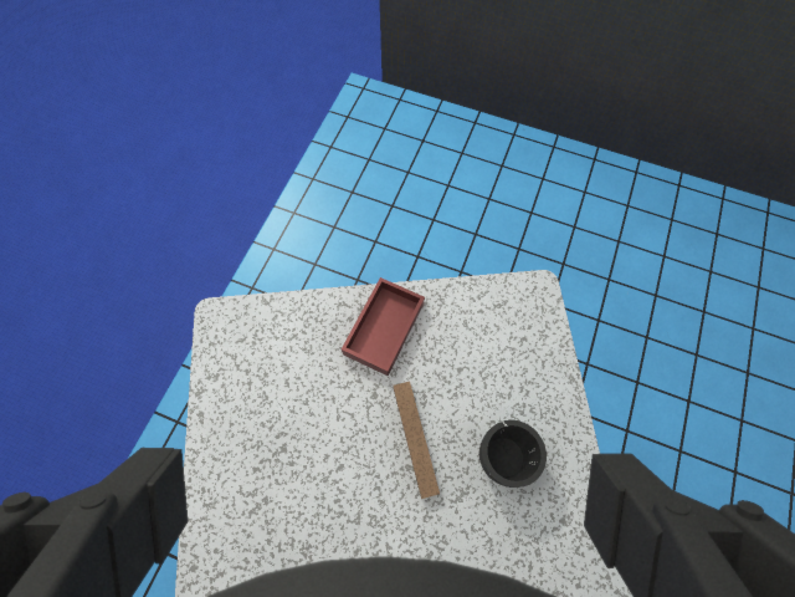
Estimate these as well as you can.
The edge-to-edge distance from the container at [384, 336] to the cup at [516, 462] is 10.2cm.
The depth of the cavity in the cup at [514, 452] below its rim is 3.9cm.
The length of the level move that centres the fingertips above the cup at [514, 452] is 10.5cm.
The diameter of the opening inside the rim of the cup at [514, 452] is 4.4cm.
